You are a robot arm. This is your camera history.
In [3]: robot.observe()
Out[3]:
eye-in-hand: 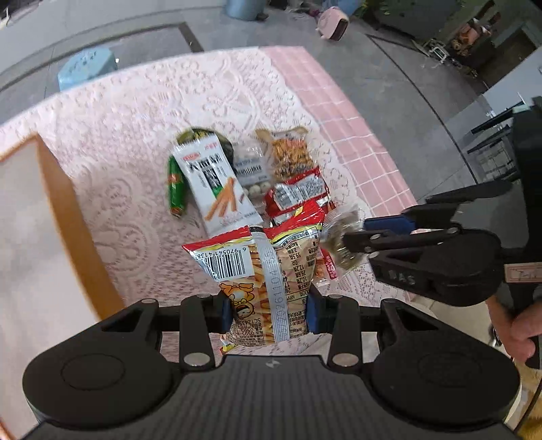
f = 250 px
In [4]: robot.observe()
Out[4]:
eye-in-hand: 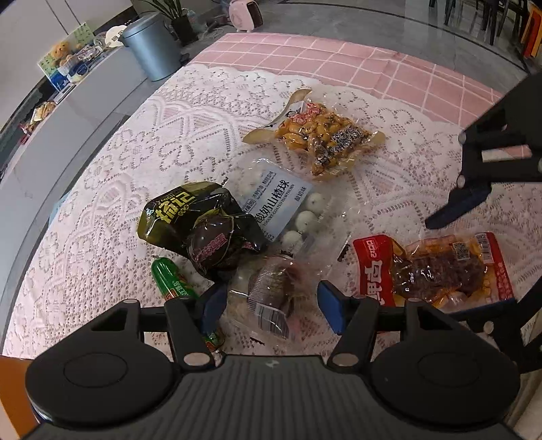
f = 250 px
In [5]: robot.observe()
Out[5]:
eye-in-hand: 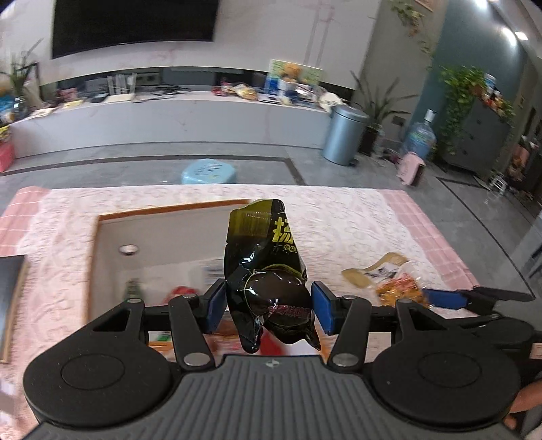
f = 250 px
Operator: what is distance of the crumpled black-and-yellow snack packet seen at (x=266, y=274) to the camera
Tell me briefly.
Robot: It's 0.143 metres away.
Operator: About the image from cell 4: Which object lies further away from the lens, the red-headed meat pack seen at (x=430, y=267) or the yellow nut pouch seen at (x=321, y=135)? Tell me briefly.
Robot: The yellow nut pouch is farther.
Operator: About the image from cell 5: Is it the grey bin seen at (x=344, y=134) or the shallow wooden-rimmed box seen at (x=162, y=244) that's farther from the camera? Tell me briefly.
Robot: Farther: the grey bin
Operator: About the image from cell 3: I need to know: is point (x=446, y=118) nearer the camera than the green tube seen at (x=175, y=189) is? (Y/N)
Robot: N
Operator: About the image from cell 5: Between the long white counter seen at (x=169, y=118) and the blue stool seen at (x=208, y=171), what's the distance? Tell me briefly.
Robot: That's roughly 0.697 metres.
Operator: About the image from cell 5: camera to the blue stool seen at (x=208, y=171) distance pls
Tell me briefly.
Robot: About 1.090 metres.
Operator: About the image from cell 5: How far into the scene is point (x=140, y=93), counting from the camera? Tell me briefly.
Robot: About 1.395 metres from the camera.
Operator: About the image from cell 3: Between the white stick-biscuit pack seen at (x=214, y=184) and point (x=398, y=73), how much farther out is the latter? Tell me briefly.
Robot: It's 1.273 metres deeper.
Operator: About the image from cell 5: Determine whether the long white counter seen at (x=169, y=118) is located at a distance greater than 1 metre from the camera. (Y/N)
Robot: Y
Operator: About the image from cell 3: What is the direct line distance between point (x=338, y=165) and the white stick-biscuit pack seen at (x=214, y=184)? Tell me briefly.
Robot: approx 0.239 metres
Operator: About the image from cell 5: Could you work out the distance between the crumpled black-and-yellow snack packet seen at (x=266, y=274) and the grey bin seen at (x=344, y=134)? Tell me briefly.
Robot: Straight line: 1.699 metres.
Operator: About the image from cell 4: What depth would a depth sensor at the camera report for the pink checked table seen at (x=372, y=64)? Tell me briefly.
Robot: About 0.271 metres from the camera.
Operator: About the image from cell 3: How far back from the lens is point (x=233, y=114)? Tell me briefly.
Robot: It's about 0.396 metres away.
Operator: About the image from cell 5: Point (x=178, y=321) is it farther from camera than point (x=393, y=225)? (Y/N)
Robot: N
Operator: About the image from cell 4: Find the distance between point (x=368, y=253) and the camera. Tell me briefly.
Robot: Close to 0.162 metres.
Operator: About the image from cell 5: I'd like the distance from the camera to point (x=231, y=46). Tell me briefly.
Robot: That's 1.419 metres.
